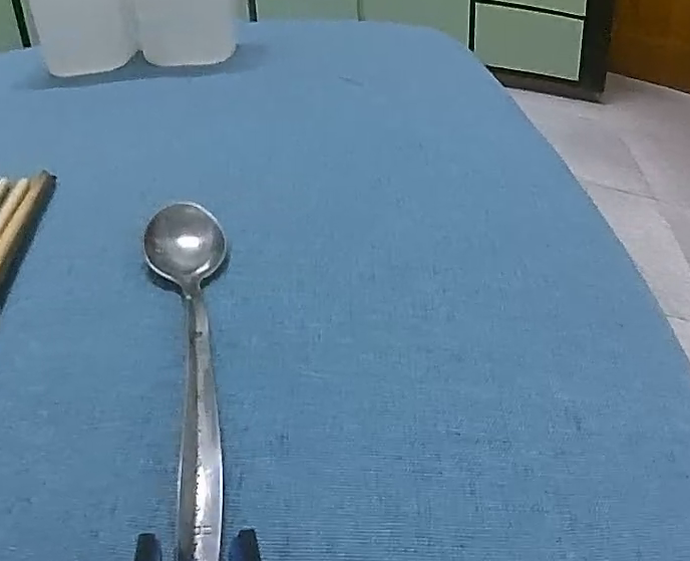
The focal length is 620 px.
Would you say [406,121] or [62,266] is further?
[406,121]

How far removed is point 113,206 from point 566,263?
0.178 m

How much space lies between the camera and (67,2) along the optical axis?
372 mm

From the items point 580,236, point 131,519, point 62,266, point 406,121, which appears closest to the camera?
point 131,519

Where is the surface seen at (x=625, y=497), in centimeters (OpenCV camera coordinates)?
(7.4, 5.0, 13.9)

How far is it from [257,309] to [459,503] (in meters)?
0.086

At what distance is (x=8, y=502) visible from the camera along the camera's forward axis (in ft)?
0.409

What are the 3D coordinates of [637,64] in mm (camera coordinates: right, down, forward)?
(1304, -962, 2357)

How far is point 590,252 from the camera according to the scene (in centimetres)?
22.8

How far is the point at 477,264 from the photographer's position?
0.214m

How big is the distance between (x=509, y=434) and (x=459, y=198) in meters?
0.123

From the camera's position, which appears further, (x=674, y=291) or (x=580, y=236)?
(x=674, y=291)

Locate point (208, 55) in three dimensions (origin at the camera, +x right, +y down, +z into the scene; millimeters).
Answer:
(-87, -160, 407)

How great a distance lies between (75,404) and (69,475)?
0.024 metres

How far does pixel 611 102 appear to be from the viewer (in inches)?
79.78

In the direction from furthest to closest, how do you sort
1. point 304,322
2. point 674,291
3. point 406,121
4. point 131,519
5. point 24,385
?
point 674,291 → point 406,121 → point 304,322 → point 24,385 → point 131,519

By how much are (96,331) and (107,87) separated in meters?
0.256

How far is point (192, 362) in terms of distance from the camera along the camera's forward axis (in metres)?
0.163

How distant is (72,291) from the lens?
0.633ft

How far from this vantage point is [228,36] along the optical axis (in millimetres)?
411

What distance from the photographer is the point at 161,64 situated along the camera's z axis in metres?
0.408

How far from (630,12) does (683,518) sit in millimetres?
2685

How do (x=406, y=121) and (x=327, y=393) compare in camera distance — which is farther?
(x=406, y=121)
